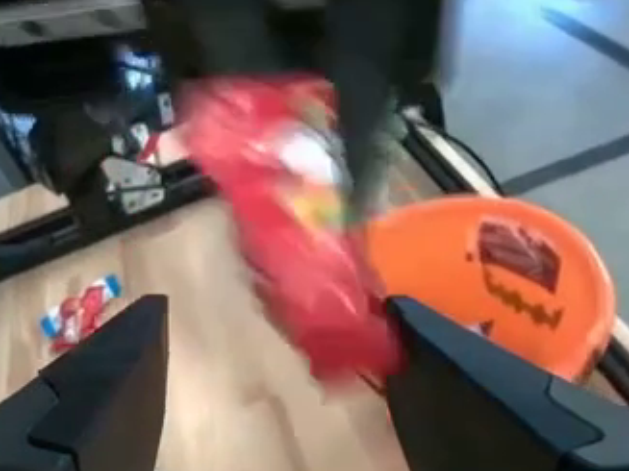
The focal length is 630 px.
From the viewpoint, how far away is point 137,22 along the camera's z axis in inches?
6.41

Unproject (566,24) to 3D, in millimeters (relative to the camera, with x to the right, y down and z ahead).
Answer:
(935, -797, 2479)

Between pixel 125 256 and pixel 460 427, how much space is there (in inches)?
26.61

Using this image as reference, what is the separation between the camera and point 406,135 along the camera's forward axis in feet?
2.406

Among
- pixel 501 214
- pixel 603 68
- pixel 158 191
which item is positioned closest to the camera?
pixel 501 214

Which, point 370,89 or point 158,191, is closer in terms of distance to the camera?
point 370,89

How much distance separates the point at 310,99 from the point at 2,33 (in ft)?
0.318

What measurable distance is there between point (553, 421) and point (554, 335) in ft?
1.385

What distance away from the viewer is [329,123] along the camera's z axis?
0.122 meters

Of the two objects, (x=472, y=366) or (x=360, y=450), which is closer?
(x=472, y=366)

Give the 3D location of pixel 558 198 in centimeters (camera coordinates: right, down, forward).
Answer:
(65.5, -10.1, 180.5)

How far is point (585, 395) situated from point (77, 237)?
73.6 cm

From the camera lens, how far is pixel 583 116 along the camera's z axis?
2050 millimetres

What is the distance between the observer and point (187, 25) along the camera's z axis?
0.444 feet

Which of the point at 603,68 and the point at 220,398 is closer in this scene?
the point at 220,398

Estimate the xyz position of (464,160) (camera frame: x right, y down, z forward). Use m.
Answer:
(0.158, -0.081, 0.703)

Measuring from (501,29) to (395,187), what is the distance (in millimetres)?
2116

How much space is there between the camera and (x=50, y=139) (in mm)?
612

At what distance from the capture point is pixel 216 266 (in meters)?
0.668

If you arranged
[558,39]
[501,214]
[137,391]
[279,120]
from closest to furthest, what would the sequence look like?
[137,391]
[279,120]
[501,214]
[558,39]

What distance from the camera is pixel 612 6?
98.09 inches

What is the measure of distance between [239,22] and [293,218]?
0.056 meters

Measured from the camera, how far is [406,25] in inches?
5.98
